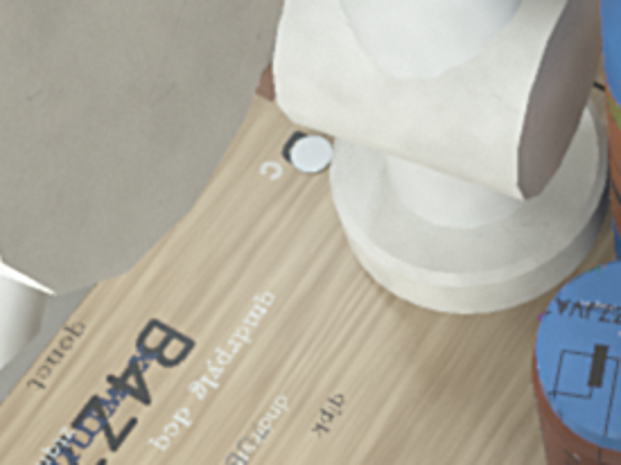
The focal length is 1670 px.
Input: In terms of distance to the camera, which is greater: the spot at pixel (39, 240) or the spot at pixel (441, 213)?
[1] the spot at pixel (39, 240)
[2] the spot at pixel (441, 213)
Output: [2] the spot at pixel (441, 213)
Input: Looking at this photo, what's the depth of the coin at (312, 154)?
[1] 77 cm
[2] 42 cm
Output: [1] 77 cm
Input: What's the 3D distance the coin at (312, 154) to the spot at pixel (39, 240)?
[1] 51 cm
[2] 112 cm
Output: [1] 51 cm
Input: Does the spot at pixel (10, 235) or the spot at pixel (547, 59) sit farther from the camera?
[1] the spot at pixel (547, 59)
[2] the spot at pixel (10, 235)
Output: [1] the spot at pixel (547, 59)
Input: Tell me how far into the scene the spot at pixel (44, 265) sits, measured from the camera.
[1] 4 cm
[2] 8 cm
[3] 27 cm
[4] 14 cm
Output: [3] 27 cm
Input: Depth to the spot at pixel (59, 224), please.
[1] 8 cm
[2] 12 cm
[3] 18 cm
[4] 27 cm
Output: [4] 27 cm
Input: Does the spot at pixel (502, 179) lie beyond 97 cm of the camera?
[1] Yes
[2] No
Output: [2] No
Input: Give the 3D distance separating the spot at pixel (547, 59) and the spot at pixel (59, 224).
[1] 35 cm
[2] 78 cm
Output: [1] 35 cm
